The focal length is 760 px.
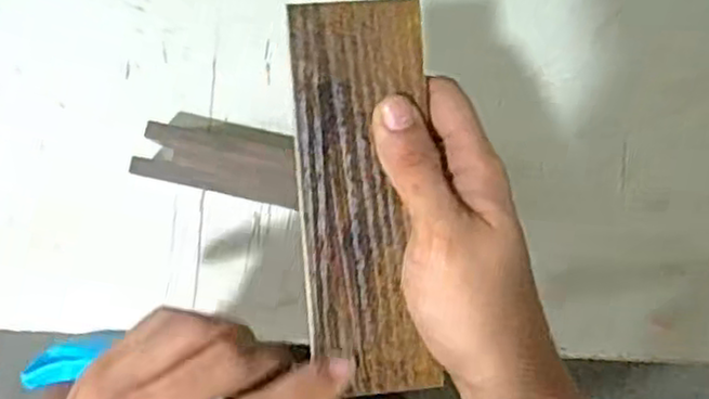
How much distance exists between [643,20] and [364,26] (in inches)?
16.76

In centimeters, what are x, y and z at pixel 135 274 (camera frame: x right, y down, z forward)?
(-19.1, 6.6, 66.5)

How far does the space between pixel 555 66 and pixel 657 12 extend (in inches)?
3.81

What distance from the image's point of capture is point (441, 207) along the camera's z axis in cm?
31.1

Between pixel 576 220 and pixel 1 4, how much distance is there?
545mm

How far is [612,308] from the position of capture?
0.679m

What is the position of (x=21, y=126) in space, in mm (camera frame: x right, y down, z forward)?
(-289, -63, 662)

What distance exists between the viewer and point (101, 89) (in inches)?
26.25

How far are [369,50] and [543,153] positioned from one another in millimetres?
390

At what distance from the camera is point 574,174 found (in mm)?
688

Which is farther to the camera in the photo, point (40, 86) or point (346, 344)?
point (40, 86)

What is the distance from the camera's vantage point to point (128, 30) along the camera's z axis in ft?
2.192

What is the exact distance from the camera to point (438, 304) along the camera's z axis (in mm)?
310

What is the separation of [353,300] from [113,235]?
38.8 centimetres

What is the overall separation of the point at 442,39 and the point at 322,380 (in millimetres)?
421

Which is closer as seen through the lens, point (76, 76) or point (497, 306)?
point (497, 306)

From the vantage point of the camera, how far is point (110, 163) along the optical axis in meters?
0.670

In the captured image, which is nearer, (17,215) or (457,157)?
(457,157)

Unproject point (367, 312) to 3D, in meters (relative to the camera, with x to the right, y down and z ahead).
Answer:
(0.006, 0.051, 0.343)

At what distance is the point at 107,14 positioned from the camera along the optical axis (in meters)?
0.668

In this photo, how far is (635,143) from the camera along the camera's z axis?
2.217ft
